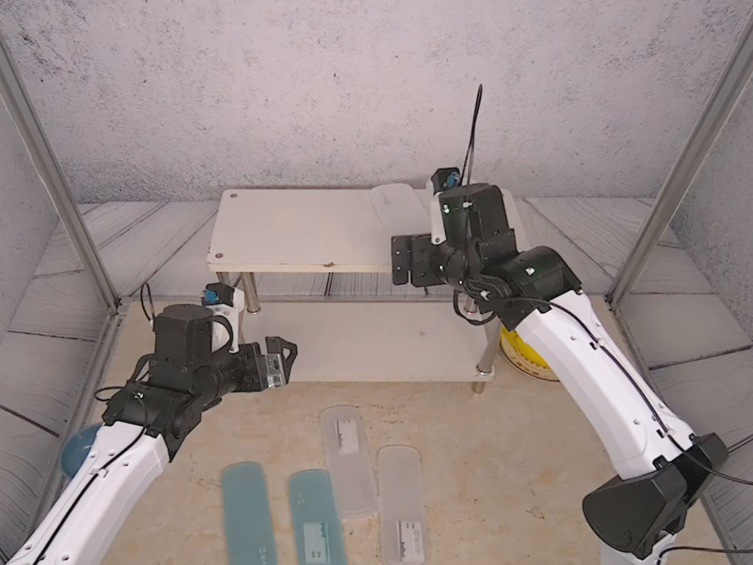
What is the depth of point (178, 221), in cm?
111.8
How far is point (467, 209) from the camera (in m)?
0.567
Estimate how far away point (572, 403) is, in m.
0.537
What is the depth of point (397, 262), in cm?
70.8
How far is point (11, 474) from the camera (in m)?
0.899
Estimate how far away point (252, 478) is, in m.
0.953
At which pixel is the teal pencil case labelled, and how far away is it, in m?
(318, 527), 0.876 m
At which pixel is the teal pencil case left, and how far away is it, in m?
(253, 558), 0.846 m
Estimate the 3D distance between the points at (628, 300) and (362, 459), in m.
0.753
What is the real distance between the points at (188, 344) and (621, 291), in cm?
104.7
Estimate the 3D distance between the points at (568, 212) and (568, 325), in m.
0.689
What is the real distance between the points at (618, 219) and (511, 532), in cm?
68.4
